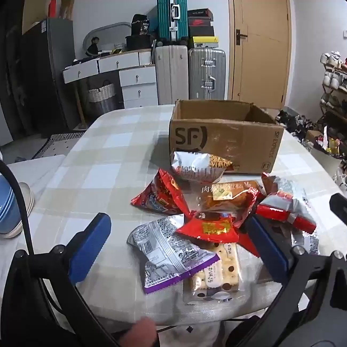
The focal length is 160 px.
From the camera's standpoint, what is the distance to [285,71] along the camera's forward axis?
1.83m

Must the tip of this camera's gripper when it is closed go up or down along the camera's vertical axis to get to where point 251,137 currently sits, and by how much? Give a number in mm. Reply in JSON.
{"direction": "up", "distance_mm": 97}

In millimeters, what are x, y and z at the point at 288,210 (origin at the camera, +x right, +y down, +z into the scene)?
(144, 47, 166)

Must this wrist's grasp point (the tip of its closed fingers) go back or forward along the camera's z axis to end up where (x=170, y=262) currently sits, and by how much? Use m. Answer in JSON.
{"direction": "forward", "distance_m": 0.038}

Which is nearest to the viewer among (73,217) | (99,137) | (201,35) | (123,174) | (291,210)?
(291,210)

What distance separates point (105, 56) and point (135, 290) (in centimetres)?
190.3

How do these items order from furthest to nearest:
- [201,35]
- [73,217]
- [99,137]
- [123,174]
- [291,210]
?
[201,35]
[99,137]
[123,174]
[73,217]
[291,210]

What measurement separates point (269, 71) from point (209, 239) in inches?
109.24

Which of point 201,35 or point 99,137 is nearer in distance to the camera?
point 99,137

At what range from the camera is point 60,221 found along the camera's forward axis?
21.8 cm

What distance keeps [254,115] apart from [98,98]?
5.704ft

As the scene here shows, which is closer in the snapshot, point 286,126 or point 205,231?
point 205,231

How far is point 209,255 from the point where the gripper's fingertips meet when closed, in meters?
0.08

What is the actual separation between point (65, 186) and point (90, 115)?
1.88m

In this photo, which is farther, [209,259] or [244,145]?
[244,145]

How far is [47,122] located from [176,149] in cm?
234.6

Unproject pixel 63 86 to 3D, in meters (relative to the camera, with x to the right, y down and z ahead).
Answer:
(-1.365, -1.049, 1.469)

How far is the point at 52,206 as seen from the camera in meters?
0.24

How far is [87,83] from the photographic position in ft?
5.24

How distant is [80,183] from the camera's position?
0.29m

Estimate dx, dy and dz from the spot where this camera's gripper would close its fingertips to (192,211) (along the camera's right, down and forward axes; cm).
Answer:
(2.4, 2.4, 10.4)

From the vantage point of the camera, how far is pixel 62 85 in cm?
145.4

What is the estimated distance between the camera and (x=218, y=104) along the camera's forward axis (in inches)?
15.78

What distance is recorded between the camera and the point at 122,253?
0.20 meters

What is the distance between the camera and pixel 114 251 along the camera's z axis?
0.657 feet

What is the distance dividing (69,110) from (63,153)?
643 mm

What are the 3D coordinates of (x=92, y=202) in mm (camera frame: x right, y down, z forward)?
(-143, 51, 262)
